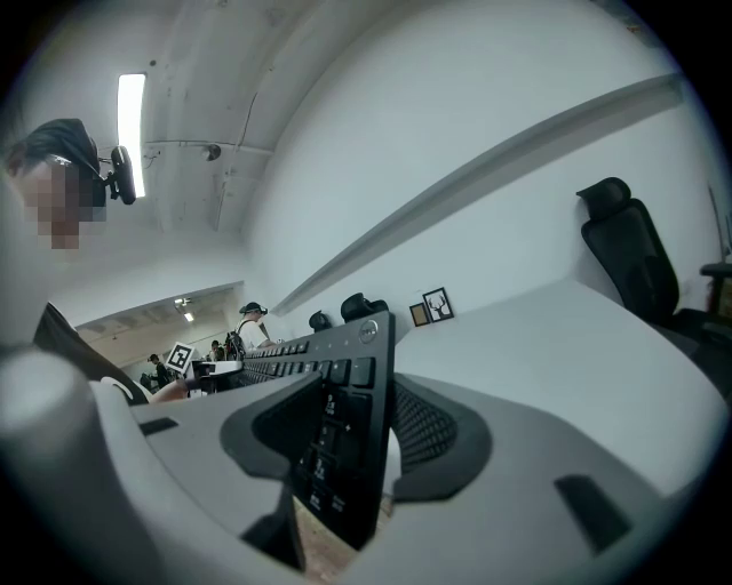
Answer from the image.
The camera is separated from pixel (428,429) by 63 mm.
